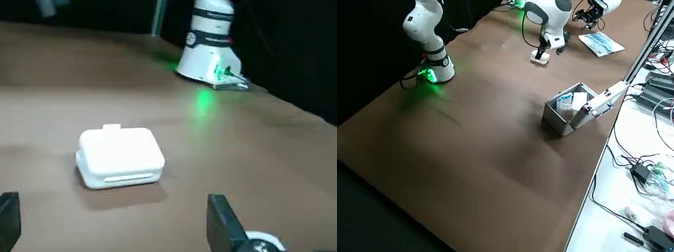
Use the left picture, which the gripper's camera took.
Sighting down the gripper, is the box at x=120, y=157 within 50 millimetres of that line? No
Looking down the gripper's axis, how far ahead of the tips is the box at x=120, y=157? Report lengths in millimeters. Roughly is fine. 252 millimetres
